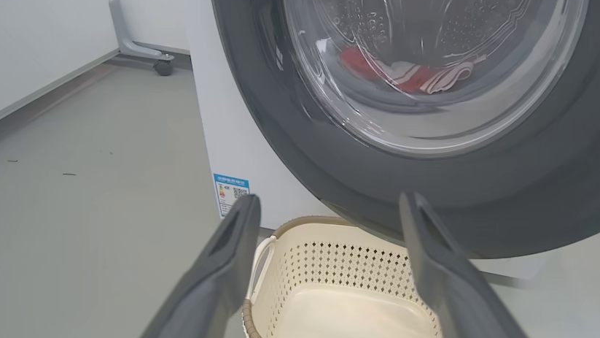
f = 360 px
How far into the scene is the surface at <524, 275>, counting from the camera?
That's 586 millimetres.

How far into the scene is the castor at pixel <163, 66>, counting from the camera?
That's 1238 millimetres.

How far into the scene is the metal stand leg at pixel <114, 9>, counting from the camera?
That's 1159 millimetres.

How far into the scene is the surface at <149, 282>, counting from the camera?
That's 612 millimetres.

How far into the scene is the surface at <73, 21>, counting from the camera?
That's 1030 millimetres.

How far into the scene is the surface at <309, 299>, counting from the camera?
That's 584 millimetres.

